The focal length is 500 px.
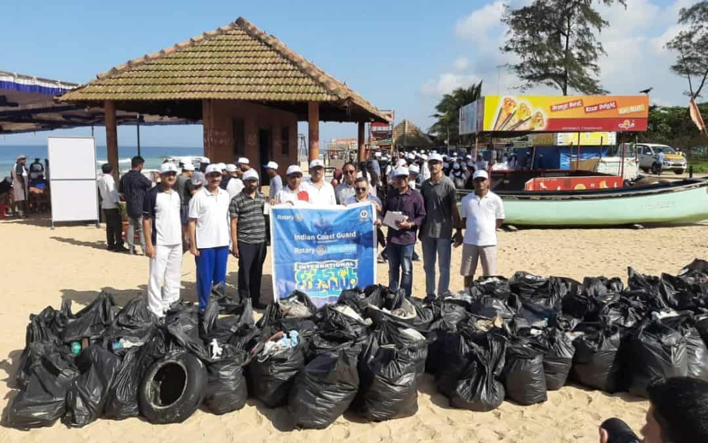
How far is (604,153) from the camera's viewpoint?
26562mm

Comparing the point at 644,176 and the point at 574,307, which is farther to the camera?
the point at 644,176

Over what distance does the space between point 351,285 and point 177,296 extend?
1.96 metres

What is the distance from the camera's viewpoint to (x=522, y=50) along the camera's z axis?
35688 mm

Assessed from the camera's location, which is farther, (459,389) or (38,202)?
(38,202)

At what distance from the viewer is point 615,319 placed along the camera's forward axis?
4.70 meters

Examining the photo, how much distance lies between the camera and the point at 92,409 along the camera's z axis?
356 cm

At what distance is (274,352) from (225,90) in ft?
30.4

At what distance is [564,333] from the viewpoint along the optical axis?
438 centimetres

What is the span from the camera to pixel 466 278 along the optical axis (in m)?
6.13

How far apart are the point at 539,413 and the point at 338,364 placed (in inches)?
63.3

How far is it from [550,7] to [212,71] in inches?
1178

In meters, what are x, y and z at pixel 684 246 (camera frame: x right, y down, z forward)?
(6.57, 0.50, 10.04)

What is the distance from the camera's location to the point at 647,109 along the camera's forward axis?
1370 cm

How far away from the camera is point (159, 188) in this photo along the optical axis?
212 inches

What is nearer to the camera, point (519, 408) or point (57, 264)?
point (519, 408)

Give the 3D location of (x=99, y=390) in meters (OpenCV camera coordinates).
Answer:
(-1.82, 1.21, 3.62)

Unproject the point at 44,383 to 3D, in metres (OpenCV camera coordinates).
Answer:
(-2.20, 1.15, 3.59)

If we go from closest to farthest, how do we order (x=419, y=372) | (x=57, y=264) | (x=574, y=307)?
(x=419, y=372)
(x=574, y=307)
(x=57, y=264)

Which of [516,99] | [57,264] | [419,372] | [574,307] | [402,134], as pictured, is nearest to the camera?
[419,372]

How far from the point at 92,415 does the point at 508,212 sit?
10440 mm

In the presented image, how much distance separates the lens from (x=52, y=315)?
450 centimetres

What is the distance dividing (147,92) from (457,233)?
9005mm
